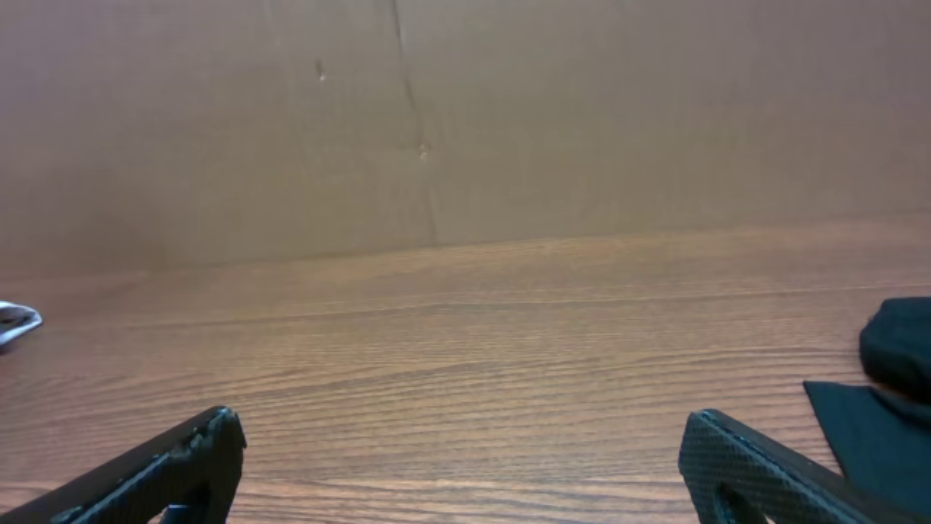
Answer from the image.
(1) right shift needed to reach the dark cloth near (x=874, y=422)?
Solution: Yes
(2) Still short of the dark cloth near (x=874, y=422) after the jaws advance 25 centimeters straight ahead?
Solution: No
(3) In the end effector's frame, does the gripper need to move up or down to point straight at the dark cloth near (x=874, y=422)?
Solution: Down
